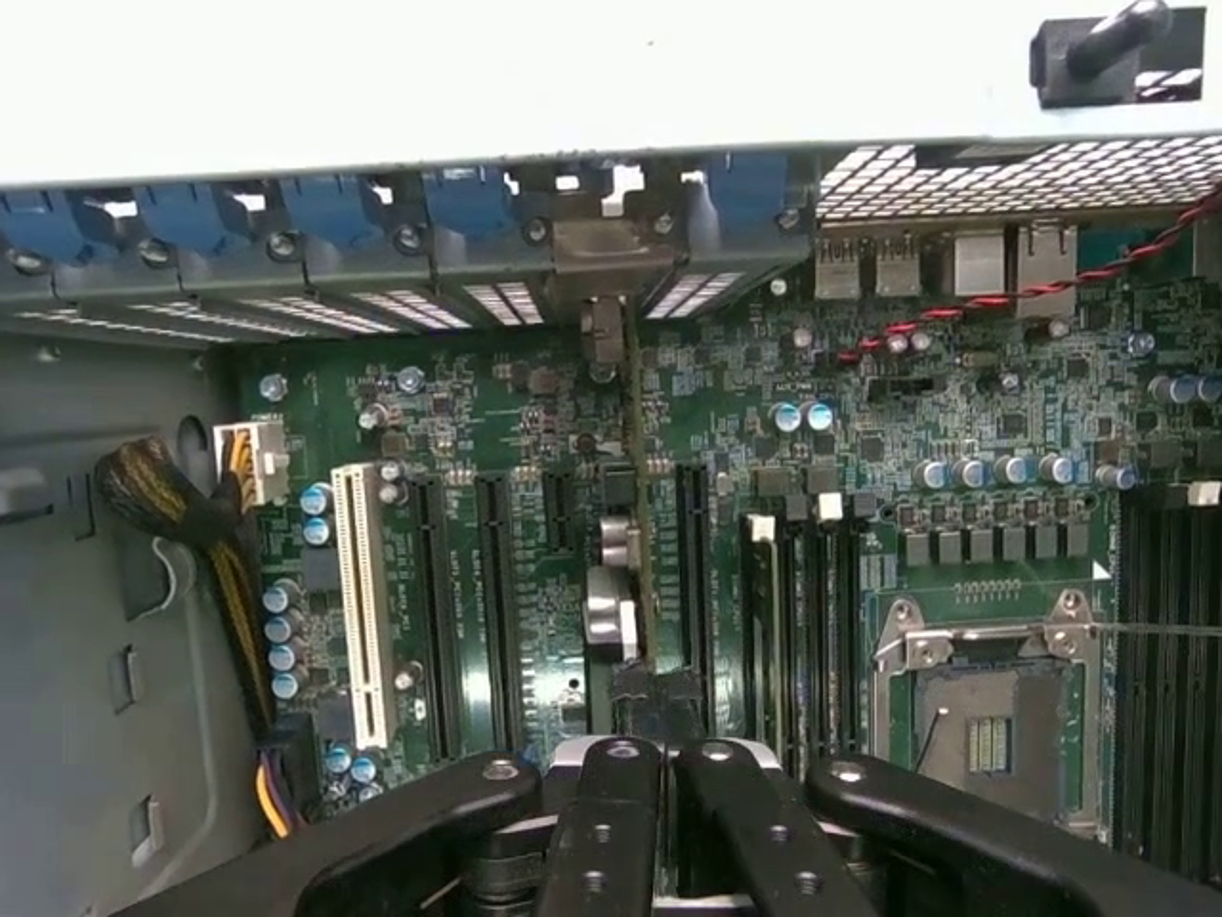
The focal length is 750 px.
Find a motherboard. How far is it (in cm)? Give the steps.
Location: (871, 539)
Opposite edges: (265, 587), (1131, 546)
Size in the image = sqrt((1131 - 265)^2 + (587 - 546)^2) = 867 px
Physical size ≈ 27.6 cm
Distance from the camera = focal length * physical size / size in the image = 750 * 27.6 / 867 = 23.9 cm
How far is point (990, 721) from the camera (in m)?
0.25
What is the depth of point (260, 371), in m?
0.23
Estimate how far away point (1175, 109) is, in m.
0.08
